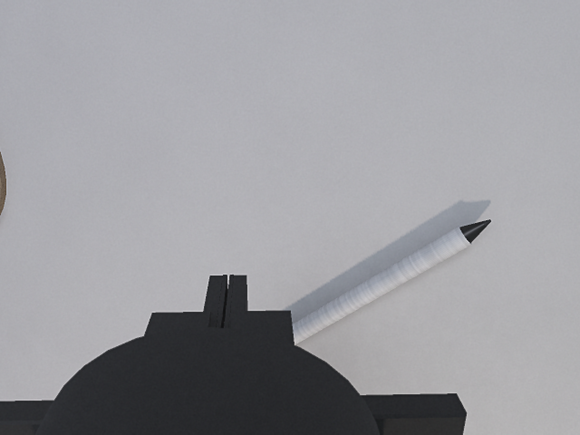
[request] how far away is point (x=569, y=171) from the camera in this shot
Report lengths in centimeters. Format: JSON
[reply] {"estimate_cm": 20.8}
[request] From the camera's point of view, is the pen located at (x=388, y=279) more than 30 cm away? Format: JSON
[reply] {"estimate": false}
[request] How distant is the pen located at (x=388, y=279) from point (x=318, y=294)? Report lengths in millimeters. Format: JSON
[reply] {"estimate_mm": 40}
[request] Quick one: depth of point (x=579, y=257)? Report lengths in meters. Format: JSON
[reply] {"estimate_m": 0.217}
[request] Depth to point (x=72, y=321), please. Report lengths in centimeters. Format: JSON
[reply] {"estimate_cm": 30.1}
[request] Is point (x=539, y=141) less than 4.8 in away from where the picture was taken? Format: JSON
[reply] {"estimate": false}
